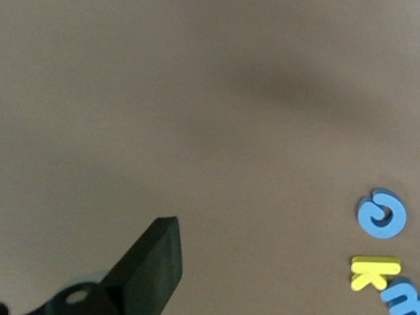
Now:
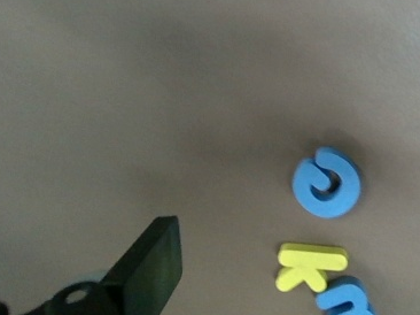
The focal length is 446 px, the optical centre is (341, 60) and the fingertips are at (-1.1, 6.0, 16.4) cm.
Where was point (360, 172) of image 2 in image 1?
[406, 204]
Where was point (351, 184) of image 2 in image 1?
[400, 214]
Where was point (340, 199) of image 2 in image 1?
[392, 224]
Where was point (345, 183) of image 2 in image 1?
[396, 213]
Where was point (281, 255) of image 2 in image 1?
[353, 266]
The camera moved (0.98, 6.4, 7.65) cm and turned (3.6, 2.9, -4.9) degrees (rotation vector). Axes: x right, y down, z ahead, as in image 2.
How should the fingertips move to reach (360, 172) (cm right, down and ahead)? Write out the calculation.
In image 1: (406, 204)
Lens distortion: small
Without the rotation = (406, 204) rotated by (-3.6, -2.9, 4.9) degrees = (370, 239)
Shift in y = 239 − 172 = 67 px
Pixels from centre = 239 − 60 = 179 px
Depth = (focal length × move down − pixels from centre × move ahead) / shift = (446 × 6.4 − 179 × 7.65) / 67 = (2854.4 − 1369.35) / 67 = 1485.05 / 67 = 22.2 cm
Right of the camera = (x − centre x) × depth / focal length = (360 − 341) × 22.2 / 446 = 0.9 cm
Down from the camera = (y − centre y) × depth / focal length = (172 − 60) × 22.2 / 446 = 5.6 cm
From the fingertips = (right, down, depth) − fingertips = (0.9, 5.6, 22.2) − (-1.1, 6.0, 16.4) = (2.0, -0.4, 5.8) cm
Would closing now pinch that exact spot? no
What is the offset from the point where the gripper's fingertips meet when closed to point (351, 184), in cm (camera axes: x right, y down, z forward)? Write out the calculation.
In image 1: (400, 214)
Lens distortion: small
Without the rotation = (400, 214) rotated by (-3.6, -2.9, 4.9) degrees = (364, 249)
Shift in y = 249 − 184 = 65 px
Pixels from centre = 249 − 60 = 189 px
Depth = (focal length × move down − pixels from centre × move ahead) / shift = (446 × 6.4 − 189 × 7.65) / 65 = (2854.4 − 1445.85) / 65 = 1408.55 / 65 = 21.7 cm
Right of the camera = (x − centre x) × depth / focal length = (351 − 341) × 21.7 / 446 = 0.5 cm
Down from the camera = (y − centre y) × depth / focal length = (184 − 60) × 21.7 / 446 = 6.0 cm
From the fingertips = (right, down, depth) − fingertips = (0.5, 6.0, 21.7) − (-1.1, 6.0, 16.4) = (1.6, 0.0, 5.3) cm
Would closing now pinch that exact spot? no
